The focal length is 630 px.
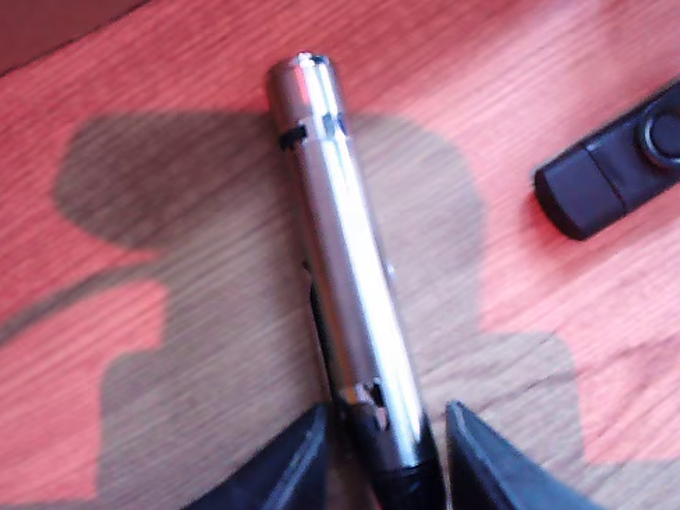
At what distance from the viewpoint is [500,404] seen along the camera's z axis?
13.8 centimetres

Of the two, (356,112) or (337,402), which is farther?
(356,112)

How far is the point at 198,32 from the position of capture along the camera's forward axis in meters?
0.153

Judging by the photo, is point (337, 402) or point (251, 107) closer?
point (337, 402)

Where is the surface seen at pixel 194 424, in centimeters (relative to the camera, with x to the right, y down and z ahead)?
(-3.1, 3.7, 13.6)

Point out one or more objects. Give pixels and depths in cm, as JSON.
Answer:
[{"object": "laser pointer", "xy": [344, 272], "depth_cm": 12.9}]

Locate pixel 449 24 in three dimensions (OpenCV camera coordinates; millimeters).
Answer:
(27, -56, 155)

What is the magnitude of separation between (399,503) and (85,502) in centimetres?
6.6

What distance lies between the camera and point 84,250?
14.2cm

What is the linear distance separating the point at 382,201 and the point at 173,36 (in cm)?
6.2

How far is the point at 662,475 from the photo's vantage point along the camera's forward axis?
13.7 centimetres

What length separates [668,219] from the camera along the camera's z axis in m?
0.148

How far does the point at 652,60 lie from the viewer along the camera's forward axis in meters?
0.156

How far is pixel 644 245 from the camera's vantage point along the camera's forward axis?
0.147m

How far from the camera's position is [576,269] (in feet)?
0.476

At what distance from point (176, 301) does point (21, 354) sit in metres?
0.034

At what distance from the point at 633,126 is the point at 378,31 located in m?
0.063
